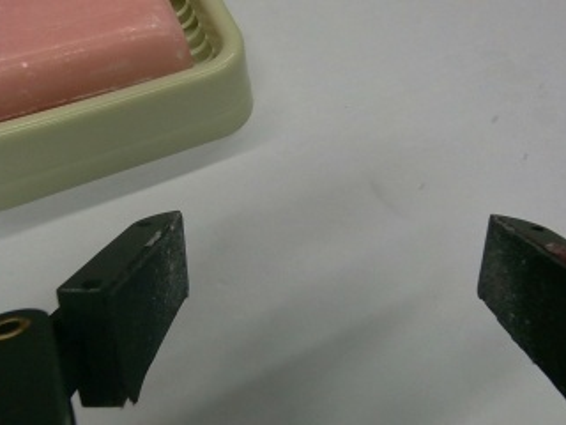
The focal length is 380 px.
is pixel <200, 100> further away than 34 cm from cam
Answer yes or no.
No.
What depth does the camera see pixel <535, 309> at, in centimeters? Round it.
It's roughly 8 cm from the lens.
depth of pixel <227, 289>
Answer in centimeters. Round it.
Roughly 13 cm from the viewpoint.
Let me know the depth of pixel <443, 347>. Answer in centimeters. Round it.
That's 13 cm.
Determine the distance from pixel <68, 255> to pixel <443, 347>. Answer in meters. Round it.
Around 0.13 m.
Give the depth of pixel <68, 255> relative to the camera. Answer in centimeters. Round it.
14 cm from the camera.
